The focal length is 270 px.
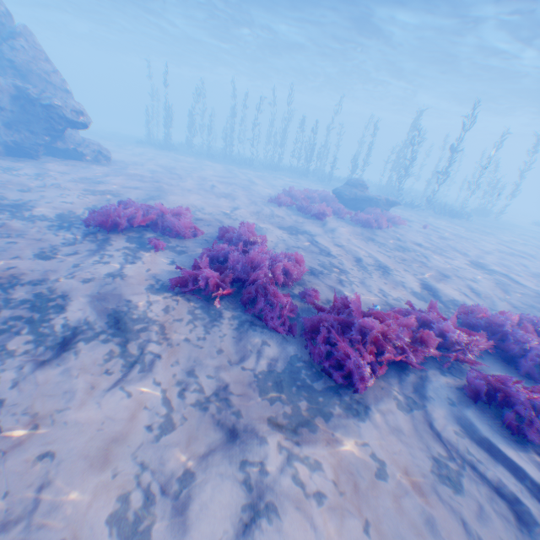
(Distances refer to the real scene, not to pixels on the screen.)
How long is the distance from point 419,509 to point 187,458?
232 centimetres

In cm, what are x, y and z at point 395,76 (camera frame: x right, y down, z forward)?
(1530, -2364, 3297)

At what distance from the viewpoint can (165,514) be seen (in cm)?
225

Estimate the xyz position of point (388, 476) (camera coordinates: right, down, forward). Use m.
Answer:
(1.26, 2.19, 2.86)

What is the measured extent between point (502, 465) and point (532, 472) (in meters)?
0.36

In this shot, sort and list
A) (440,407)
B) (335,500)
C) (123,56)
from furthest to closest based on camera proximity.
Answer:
(123,56) > (440,407) > (335,500)

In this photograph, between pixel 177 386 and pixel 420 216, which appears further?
pixel 420 216

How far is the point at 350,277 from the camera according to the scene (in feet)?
24.4

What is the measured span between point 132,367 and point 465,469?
4155 mm

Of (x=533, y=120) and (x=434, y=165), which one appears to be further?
(x=533, y=120)

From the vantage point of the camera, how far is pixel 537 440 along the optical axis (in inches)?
138

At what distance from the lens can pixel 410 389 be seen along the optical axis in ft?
13.3

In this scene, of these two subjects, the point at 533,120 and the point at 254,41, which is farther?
the point at 533,120

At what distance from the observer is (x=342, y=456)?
2.96 meters

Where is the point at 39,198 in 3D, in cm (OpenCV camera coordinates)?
(-722, -223, 845)

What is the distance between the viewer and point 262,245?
6.25 m

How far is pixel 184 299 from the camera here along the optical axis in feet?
16.5

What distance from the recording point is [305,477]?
106 inches

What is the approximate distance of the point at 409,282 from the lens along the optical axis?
791 cm

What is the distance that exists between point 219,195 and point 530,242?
69.2ft

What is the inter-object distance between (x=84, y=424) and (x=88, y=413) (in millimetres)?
135

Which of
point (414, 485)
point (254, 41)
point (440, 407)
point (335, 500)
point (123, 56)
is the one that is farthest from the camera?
point (123, 56)

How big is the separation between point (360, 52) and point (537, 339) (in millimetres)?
33160
